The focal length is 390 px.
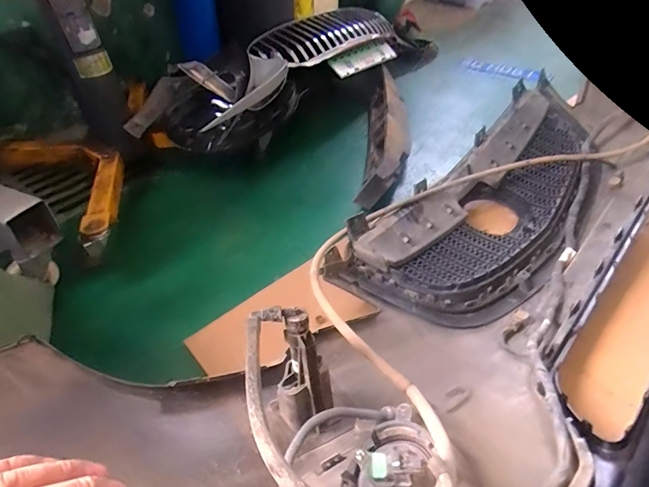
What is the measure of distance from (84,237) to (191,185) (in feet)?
1.223

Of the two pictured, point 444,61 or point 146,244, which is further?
point 444,61

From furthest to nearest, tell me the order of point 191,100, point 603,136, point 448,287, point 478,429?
1. point 191,100
2. point 603,136
3. point 448,287
4. point 478,429

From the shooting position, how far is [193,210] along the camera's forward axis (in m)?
1.193

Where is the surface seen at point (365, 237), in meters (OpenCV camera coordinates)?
(0.083, -0.012, 0.796)

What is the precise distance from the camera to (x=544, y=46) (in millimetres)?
1978

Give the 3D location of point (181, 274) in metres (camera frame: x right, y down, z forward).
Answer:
(-0.329, 0.072, 0.900)

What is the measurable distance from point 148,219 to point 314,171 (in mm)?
525

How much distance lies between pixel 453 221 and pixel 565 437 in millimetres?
511

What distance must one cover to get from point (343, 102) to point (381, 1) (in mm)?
965

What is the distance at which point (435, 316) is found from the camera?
76.9 centimetres

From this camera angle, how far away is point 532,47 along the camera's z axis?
1992mm

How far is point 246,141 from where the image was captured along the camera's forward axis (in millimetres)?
1149

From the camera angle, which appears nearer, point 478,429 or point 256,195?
point 478,429

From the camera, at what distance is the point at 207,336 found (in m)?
0.786

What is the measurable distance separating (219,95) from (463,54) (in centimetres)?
124.6

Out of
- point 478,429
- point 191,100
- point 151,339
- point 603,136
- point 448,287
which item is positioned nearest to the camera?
point 478,429

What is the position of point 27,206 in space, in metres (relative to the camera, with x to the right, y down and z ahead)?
(-0.570, -0.071, 0.753)

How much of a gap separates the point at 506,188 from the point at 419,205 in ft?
0.965

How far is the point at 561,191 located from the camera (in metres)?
0.980

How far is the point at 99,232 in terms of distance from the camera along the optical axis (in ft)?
2.985

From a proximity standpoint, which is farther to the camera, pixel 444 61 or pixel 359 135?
pixel 444 61

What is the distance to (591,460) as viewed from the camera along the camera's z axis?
19.79 inches
